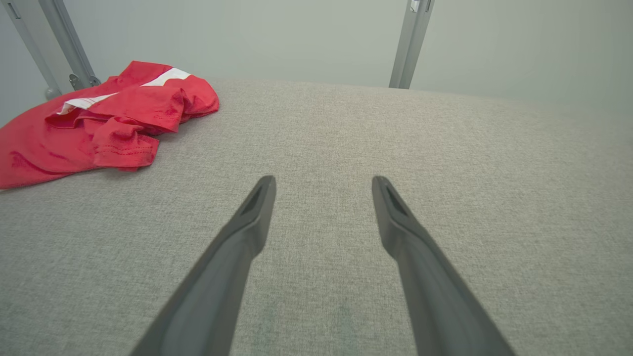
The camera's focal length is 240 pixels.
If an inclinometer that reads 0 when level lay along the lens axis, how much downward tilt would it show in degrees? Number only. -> 46
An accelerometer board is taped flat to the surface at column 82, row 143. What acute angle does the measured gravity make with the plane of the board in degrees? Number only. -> 84
